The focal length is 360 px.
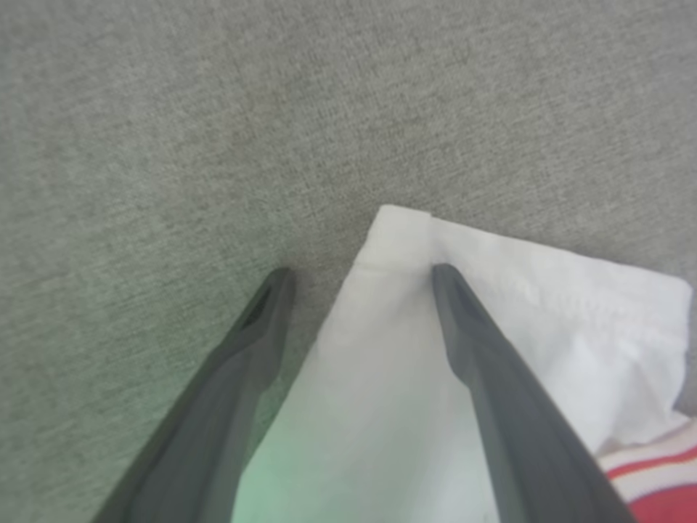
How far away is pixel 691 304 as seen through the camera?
105mm

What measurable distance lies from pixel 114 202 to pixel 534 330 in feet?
0.409

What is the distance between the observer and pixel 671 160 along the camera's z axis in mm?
100

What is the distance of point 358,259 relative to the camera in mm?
102

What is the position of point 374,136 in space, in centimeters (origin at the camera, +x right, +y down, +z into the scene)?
(0.7, -3.5, 9.8)

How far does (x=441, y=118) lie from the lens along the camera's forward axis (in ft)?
0.320

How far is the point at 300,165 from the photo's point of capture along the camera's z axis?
9.8 cm

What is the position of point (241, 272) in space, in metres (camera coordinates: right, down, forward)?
(-0.029, 0.003, 0.100)

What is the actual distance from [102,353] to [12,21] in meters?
0.093

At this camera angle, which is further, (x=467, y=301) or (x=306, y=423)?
(x=306, y=423)

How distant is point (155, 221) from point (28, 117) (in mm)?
43

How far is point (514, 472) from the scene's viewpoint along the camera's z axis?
56mm

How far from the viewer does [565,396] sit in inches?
4.07

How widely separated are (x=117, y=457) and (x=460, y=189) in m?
0.121

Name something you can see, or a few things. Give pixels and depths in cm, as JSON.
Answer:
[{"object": "sleeve", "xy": [572, 311], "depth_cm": 10.6}]

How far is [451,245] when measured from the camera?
0.339 feet

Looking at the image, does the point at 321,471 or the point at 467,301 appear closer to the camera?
the point at 467,301
